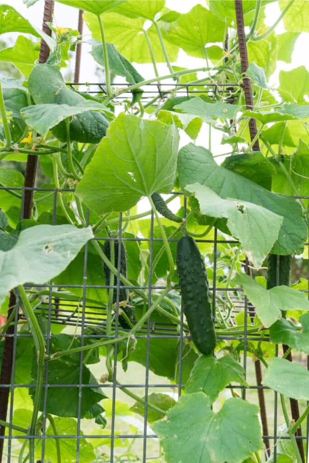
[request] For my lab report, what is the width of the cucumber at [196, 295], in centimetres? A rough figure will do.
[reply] about 4 cm
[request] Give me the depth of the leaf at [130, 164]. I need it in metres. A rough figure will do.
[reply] about 1.11 m
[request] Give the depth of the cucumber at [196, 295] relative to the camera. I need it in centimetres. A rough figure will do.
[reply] about 115 cm
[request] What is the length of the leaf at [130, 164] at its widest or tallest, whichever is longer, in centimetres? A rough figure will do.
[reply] about 17 cm
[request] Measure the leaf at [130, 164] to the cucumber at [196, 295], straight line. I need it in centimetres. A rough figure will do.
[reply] about 22 cm
